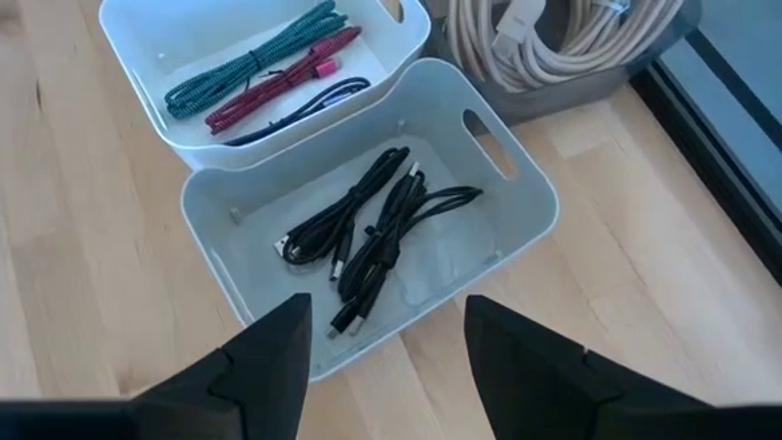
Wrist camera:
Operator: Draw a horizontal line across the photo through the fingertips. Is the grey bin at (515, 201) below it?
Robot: No
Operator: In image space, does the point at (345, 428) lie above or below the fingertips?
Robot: Below
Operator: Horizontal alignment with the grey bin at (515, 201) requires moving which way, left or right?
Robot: Right
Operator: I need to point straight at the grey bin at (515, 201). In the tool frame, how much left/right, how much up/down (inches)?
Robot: Right: 3.8 inches, down: 0.8 inches
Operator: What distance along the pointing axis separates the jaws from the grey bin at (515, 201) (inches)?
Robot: Approximately 7.2 inches
